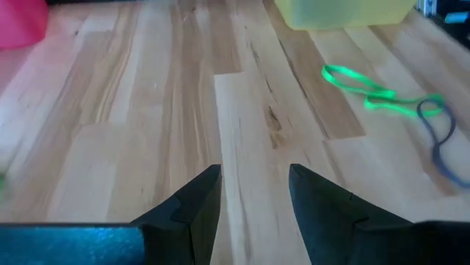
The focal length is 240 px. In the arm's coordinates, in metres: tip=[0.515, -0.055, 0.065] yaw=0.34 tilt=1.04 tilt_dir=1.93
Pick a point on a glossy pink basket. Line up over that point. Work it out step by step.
Glossy pink basket: pixel (23, 13)
Going straight down, the gripper lands at: (253, 228)
Offset right in the picture ≈ -0.264 m
Offset up in the picture ≈ 0.232 m
Picture right, in the arm's axes = (cos(yaw), sin(yaw)) = (cos(0.34), sin(0.34)) = (0.943, 0.333)
Picture up, in the arm's axes = (-sin(yaw), cos(yaw)) = (-0.333, 0.943)
Move = offset right * picture right + offset up * picture up = -0.264 * (0.943, 0.333) + 0.232 * (-0.333, 0.943) = (-0.326, 0.131) m
Goal = tip + move = (0.515, -0.055) + (-0.326, 0.131) = (0.189, 0.076) m
Distance to move = sqrt((-0.326)^2 + 0.131^2) = 0.351 m
Lined up to begin with (within 0.02 m)? 0.351 >= 0.02, so no
